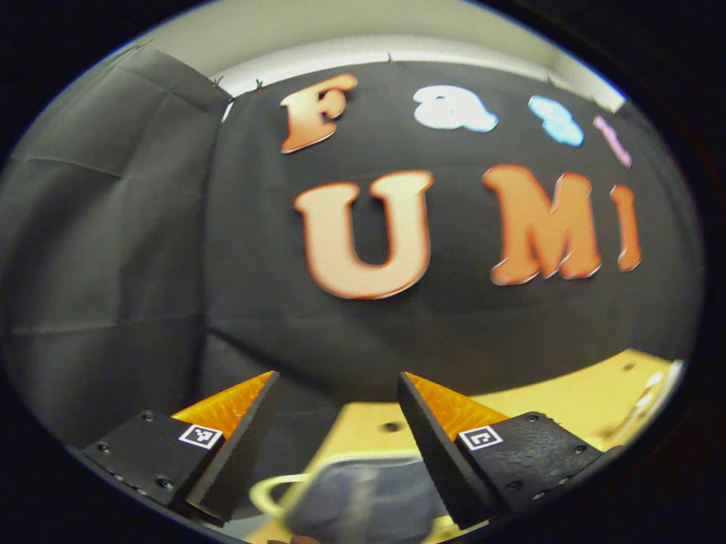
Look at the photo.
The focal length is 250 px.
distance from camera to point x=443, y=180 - 52cm
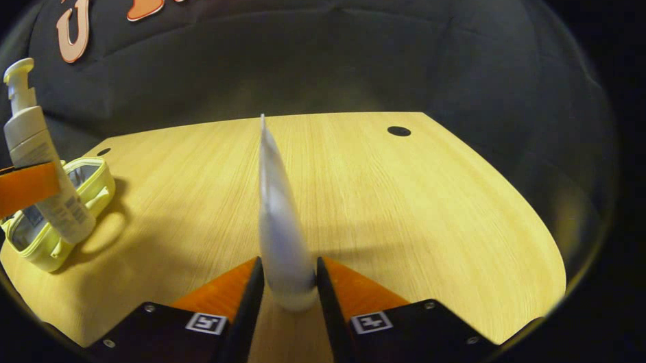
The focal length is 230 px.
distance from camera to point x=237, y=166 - 35cm
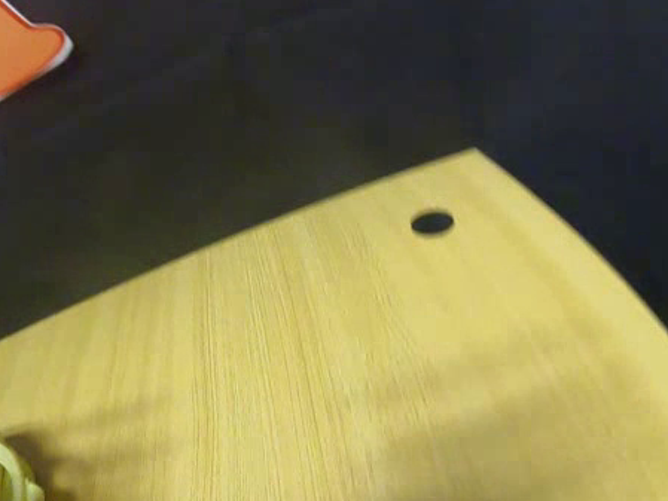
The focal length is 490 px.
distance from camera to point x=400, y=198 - 65cm
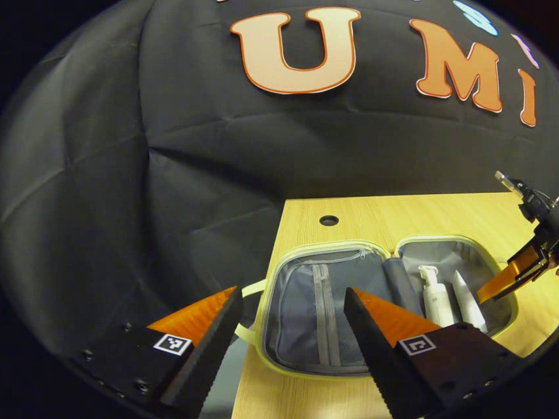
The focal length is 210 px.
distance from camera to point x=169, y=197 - 66cm
